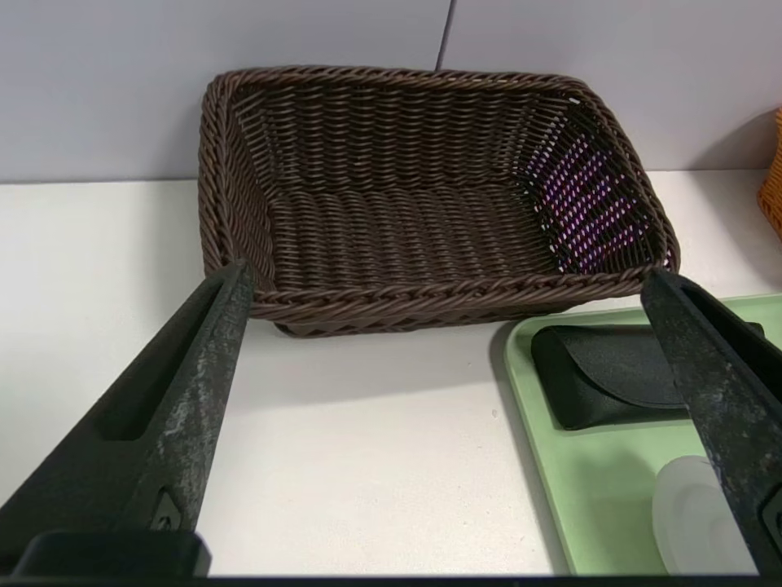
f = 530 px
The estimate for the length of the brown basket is 30 cm.
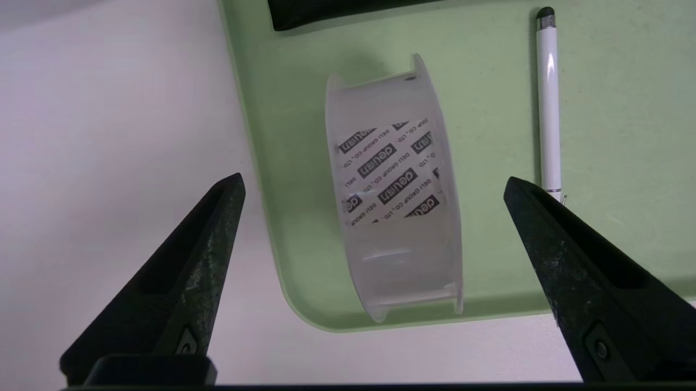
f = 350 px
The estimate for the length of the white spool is 8 cm.
